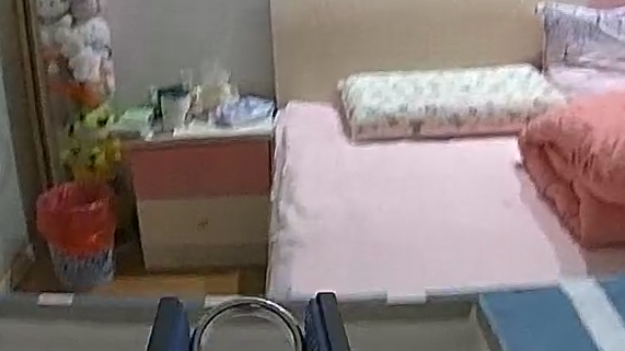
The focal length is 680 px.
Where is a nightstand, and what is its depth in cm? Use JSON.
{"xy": [204, 184], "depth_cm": 209.8}
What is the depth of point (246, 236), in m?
2.13
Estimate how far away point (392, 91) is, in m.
2.01
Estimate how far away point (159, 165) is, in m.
2.10
